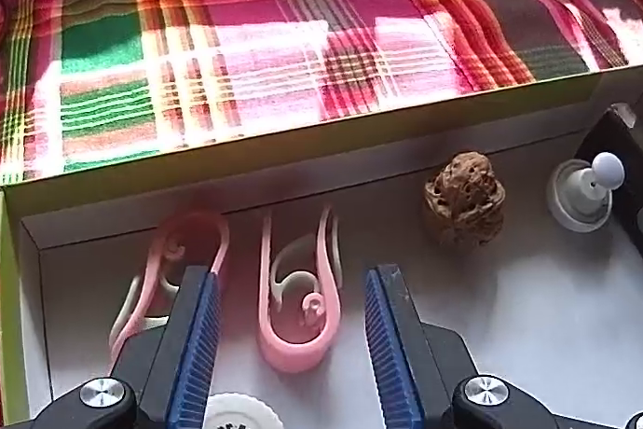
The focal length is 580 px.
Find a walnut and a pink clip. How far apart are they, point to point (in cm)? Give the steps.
Walnut: at (463, 199), depth ≈ 15.8 cm
Pink clip: at (297, 338), depth ≈ 14.5 cm
Difference in the image plane ≈ 5.9 cm
Depth difference = 15.8 - 14.5 = 1.3 cm
Total distance = √(difference in the image plane² + depth difference²) = √(5.9² + 1.3²) = 6.0 cm
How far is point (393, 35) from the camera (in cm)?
24.2
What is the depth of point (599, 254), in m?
0.177
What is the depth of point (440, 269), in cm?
17.2
